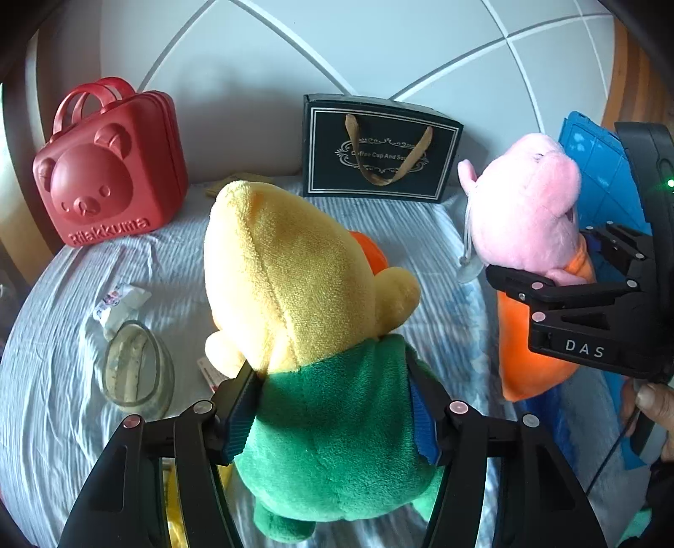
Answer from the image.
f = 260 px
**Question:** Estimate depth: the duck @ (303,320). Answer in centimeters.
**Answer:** I'd estimate 8.8 centimeters.

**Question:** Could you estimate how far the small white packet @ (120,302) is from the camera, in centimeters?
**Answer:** That's 21.8 centimeters.

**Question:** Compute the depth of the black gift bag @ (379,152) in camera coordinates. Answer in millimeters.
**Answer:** It's roughly 397 millimeters from the lens.

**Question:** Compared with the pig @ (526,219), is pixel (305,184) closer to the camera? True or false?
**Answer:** false

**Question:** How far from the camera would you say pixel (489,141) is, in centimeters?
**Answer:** I'd estimate 48.9 centimeters.

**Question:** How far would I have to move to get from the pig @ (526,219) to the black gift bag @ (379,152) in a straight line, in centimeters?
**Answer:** About 34.8 centimeters apart.

